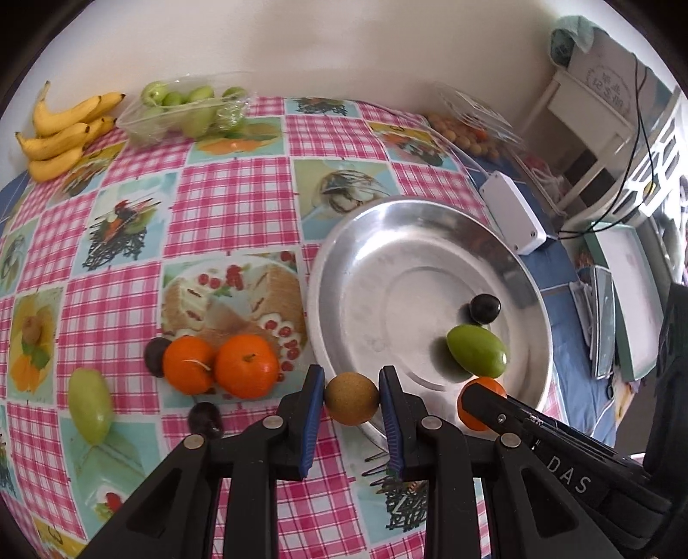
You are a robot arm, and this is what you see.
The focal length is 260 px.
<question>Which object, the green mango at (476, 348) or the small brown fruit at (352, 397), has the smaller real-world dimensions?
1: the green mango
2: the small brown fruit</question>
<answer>2</answer>
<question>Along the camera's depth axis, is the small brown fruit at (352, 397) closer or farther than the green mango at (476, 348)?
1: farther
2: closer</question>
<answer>2</answer>
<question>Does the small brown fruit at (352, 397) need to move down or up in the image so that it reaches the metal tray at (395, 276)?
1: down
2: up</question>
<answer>2</answer>
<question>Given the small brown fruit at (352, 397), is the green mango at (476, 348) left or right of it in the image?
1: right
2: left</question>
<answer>1</answer>
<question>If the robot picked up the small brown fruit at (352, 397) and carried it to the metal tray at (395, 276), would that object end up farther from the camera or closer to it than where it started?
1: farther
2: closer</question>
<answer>1</answer>
